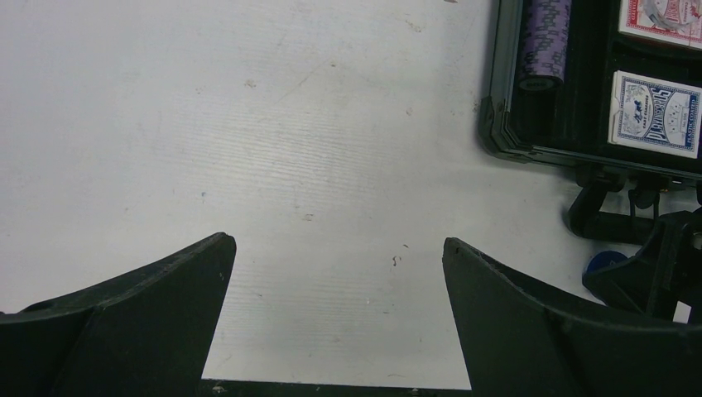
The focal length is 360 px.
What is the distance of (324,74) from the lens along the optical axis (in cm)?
30.5

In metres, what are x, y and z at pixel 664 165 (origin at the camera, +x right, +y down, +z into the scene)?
(0.270, -0.033, 0.303)

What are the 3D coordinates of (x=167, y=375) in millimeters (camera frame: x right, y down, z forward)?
(-50, 47, 97)

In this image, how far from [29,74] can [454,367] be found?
1.387 ft

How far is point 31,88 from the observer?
0.275 metres

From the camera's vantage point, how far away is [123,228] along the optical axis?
0.282 metres

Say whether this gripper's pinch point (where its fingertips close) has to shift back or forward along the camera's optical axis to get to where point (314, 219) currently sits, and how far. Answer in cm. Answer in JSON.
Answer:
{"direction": "forward", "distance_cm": 15.3}

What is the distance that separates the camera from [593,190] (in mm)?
297

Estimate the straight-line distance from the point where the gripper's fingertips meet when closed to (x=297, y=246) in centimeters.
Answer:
15.6

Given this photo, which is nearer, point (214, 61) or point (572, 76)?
point (214, 61)

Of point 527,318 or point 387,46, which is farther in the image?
point 387,46

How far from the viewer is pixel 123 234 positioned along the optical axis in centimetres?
28.2

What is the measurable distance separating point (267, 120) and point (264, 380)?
21.5 cm

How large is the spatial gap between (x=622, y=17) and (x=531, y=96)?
0.110 m

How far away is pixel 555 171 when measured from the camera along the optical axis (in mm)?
331

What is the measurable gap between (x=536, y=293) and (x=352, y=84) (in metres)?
0.258

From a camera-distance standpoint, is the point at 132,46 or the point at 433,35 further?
the point at 433,35

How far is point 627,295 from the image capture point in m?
0.281

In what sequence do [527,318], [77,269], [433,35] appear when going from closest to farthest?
1. [527,318]
2. [77,269]
3. [433,35]

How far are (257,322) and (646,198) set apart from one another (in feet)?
1.164

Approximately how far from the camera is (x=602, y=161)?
281mm

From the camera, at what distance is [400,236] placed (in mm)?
311

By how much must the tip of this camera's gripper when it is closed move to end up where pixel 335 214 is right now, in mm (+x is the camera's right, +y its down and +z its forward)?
(-6, -7, 155)

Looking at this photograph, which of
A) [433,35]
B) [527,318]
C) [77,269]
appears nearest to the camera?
[527,318]

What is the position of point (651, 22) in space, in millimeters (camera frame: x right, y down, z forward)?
(271, -162, 318)

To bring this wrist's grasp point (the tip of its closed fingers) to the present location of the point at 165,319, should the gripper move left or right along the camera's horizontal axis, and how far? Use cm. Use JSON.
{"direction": "left", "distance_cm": 4.4}

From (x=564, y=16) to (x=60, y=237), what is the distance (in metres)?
0.435
